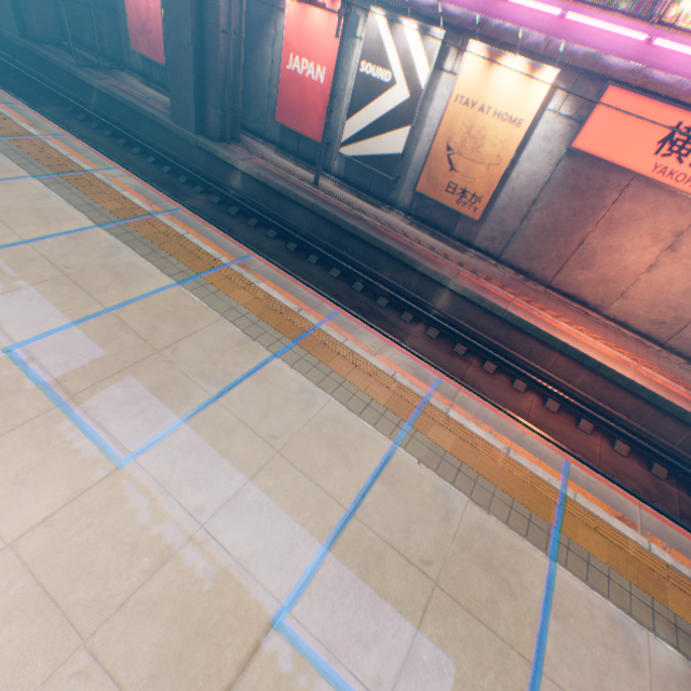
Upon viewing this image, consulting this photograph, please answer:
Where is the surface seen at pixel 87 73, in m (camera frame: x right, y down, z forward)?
(-13.02, -13.73, 17.47)

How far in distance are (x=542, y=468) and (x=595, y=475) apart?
1.25 m

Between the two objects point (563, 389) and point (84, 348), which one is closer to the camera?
point (84, 348)

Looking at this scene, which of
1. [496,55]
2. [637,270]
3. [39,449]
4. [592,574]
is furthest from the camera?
[637,270]

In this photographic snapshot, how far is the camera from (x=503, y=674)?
4371 mm

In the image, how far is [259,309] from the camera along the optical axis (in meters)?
8.12

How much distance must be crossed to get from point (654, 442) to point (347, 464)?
10113 mm

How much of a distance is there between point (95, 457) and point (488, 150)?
1293cm

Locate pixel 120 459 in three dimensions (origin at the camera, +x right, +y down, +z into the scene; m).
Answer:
(-3.28, 1.66, 5.03)

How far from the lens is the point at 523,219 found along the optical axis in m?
12.1

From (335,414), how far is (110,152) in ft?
52.0

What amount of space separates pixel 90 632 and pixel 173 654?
922 mm

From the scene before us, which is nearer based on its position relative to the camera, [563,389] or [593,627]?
[593,627]

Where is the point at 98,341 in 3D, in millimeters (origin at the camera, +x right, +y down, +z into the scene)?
(-4535, -69, 6352)

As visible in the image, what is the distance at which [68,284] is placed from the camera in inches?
282

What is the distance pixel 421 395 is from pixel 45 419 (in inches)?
258

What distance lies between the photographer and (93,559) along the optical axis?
4.16 metres

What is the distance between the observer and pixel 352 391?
7.07 m

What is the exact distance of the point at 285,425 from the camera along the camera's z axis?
240 inches

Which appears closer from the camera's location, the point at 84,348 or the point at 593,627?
the point at 593,627

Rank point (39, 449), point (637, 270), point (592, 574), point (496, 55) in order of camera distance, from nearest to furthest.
1. point (39, 449)
2. point (592, 574)
3. point (496, 55)
4. point (637, 270)

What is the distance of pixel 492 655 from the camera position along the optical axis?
176 inches

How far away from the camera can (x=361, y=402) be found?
6934 mm
